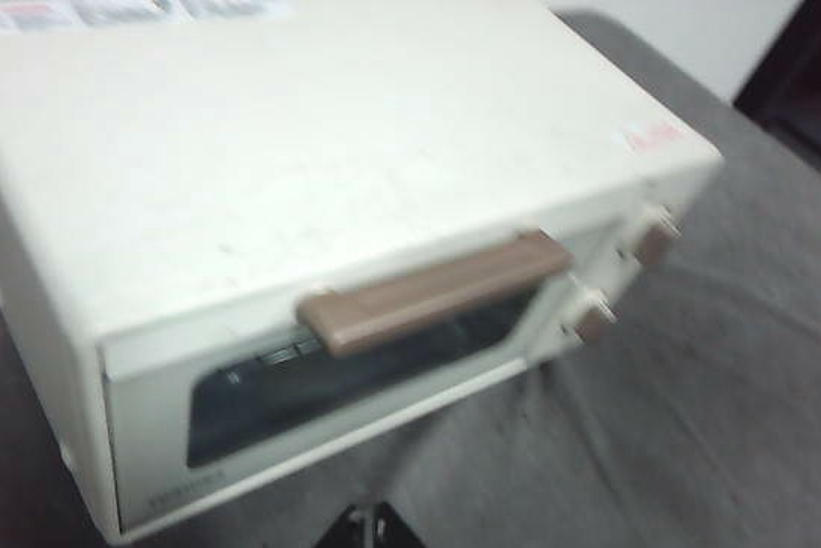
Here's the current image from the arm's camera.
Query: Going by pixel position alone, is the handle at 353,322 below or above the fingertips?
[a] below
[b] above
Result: [b]
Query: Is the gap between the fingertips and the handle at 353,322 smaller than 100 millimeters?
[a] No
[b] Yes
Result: [a]
